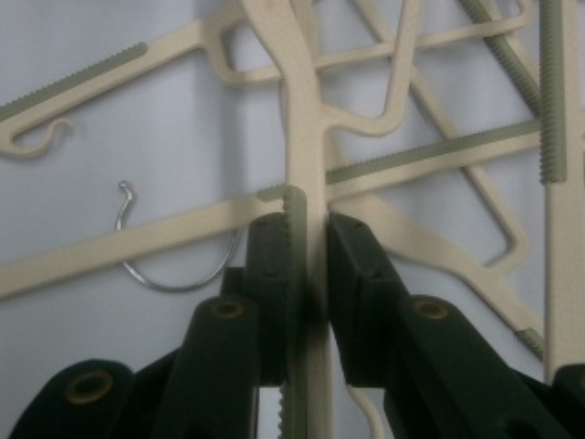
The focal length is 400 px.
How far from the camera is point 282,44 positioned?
10.1 cm

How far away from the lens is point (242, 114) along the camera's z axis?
17.1 cm

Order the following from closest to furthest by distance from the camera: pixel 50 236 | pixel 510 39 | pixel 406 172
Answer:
pixel 50 236 < pixel 406 172 < pixel 510 39

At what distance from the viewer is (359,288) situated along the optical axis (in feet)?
0.231

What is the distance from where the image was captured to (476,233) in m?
0.181

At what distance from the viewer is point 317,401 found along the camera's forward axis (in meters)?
0.086

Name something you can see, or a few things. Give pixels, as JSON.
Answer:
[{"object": "thin hanger bar", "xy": [306, 138]}]

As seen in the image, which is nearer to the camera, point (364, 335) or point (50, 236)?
point (364, 335)

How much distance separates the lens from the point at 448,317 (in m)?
0.066

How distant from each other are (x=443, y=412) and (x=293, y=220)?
5.2 centimetres

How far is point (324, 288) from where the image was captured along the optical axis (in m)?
0.090

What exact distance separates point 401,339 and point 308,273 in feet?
0.099

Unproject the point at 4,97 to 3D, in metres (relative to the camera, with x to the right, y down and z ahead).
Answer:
(-0.118, -0.050, 0.155)

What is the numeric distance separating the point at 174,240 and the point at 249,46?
3.62 inches

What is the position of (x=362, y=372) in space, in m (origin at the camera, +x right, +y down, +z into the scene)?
(0.012, 0.027, 0.072)

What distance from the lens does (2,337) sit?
14.2 cm

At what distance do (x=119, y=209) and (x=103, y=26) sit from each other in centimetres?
8.1

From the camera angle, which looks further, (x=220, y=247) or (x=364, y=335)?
(x=220, y=247)
